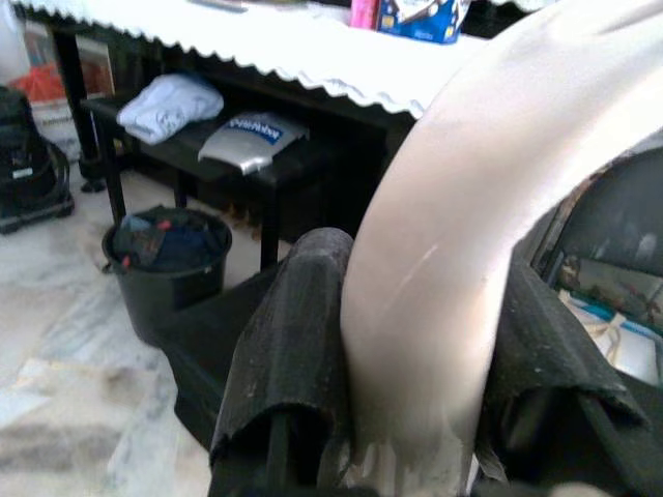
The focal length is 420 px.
Looking at this photo, what's the depth of the spot at (118,332)?
A) 1.080 metres B) 0.630 metres
A)
Say whether the spot at (173,238) sits closer to the lens than the spot at (98,135) does.
A) No B) Yes
B)
Depth estimate for the spot at (362,24), please.
A) 0.274 metres B) 0.160 metres C) 0.803 metres D) 0.469 metres
C)
How far does the spot at (157,370) lie from the point of view of this shot?
A) 1.004 metres B) 0.688 metres C) 0.471 metres
A)
camera to the spot at (335,330) distance pls
A) 0.126 metres B) 0.087 metres C) 0.060 metres
C)
How far from the camera would you say the spot at (54,335) is?
A) 1.051 metres B) 0.484 metres
A)
